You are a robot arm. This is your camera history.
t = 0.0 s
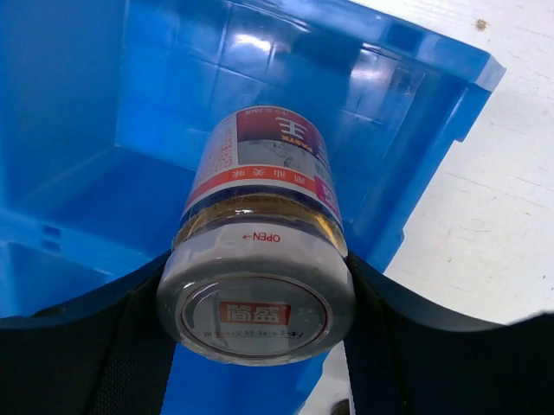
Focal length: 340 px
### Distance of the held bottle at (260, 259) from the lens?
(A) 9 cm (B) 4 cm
A

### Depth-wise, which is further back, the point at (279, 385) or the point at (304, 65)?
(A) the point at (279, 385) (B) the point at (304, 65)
A

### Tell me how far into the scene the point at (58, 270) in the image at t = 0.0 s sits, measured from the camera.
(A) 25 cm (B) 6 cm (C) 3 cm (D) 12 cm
A

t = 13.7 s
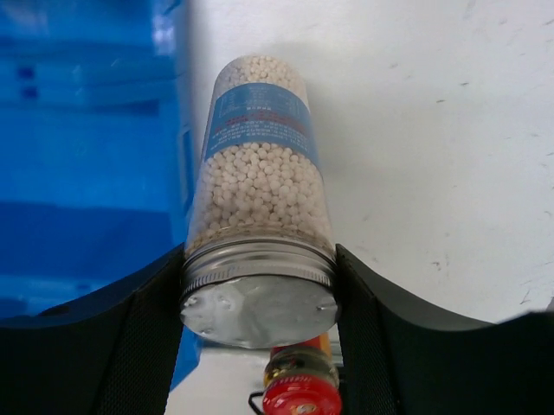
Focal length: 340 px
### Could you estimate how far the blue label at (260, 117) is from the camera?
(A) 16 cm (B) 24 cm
A

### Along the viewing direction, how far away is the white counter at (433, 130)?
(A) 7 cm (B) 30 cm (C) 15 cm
B

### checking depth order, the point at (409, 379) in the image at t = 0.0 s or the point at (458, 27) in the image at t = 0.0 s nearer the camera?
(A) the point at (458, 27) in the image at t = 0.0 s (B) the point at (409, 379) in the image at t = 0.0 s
B

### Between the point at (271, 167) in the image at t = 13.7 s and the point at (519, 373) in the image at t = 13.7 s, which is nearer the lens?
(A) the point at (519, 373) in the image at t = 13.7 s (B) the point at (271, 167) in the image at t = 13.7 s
A

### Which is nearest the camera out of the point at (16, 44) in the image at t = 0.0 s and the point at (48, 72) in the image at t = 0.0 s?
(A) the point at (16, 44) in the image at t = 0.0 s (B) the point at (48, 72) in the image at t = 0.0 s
A

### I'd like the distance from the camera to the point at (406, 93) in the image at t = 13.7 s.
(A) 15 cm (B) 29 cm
B

